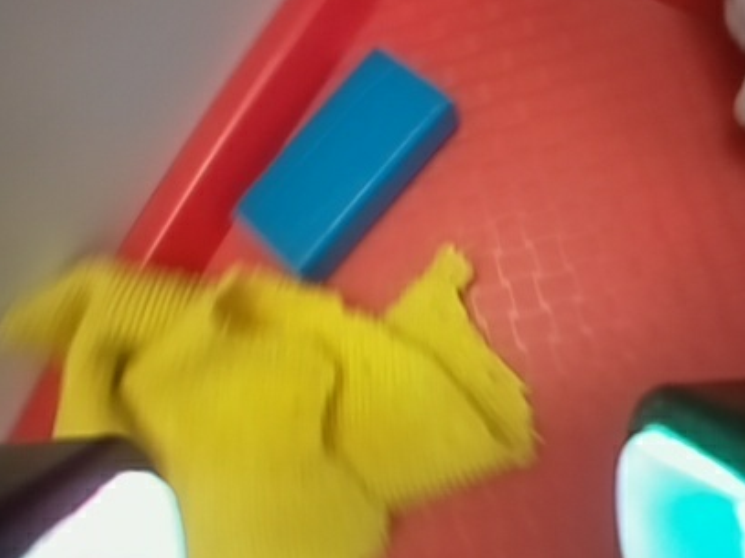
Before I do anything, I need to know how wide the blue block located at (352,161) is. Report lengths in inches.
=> 1.3 in
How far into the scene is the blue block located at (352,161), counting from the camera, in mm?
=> 165 mm
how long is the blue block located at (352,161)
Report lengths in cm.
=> 6.3 cm
